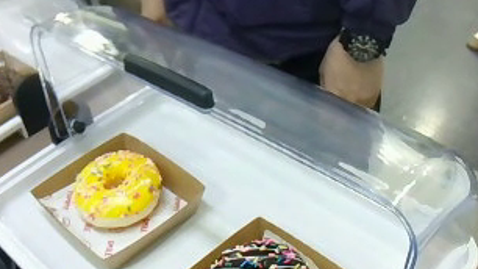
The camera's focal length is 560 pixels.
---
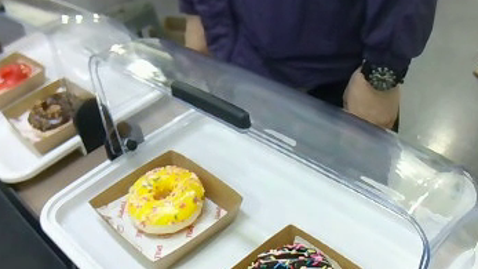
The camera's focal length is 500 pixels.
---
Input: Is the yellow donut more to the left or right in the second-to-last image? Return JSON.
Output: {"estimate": "left"}
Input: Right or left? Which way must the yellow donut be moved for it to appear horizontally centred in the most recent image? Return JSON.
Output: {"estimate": "right"}
